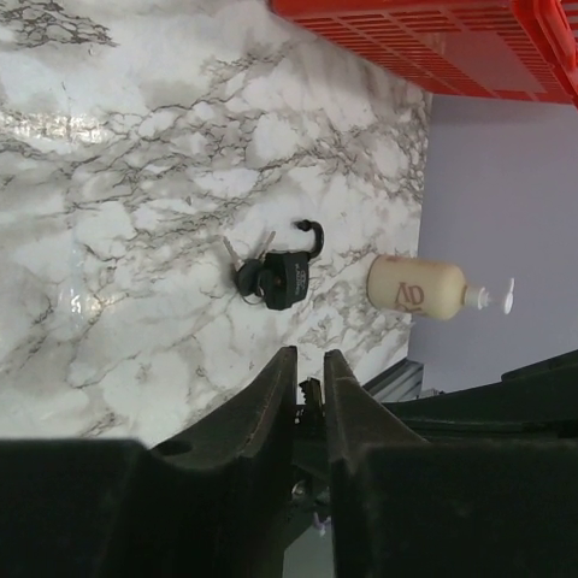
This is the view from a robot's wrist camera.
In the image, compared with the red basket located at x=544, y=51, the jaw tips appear lower.
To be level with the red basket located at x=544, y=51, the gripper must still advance 0.285 m.
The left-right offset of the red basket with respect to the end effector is 0.169 m right.
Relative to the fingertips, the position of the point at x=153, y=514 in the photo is lower.
